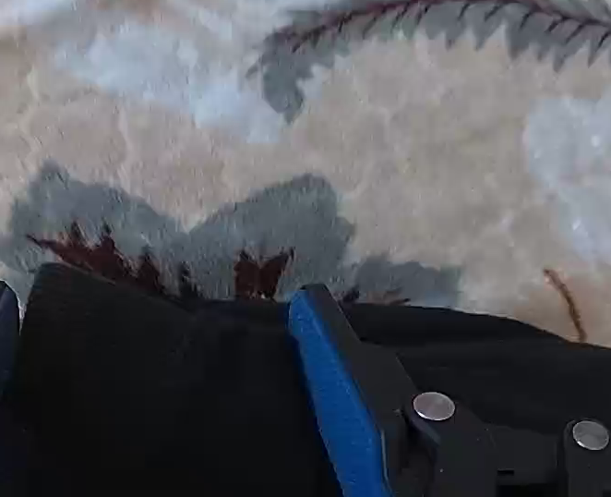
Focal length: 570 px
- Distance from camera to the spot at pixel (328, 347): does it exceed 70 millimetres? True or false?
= true
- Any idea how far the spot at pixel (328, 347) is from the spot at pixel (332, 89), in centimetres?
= 13.6
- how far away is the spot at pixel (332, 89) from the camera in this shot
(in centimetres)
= 21.6
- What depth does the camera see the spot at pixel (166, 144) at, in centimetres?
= 19.7
